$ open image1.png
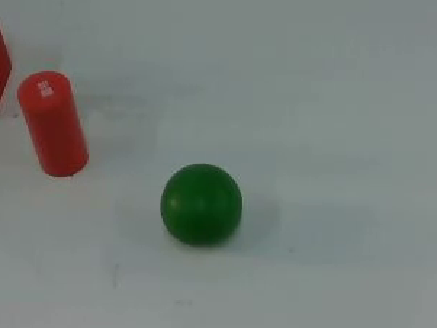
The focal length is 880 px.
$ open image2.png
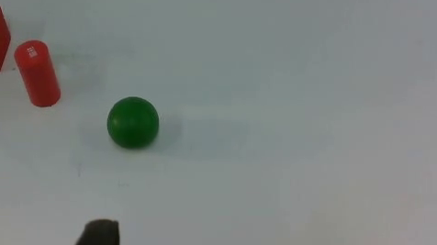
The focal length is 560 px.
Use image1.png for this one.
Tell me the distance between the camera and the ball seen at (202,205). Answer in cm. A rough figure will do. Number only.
45
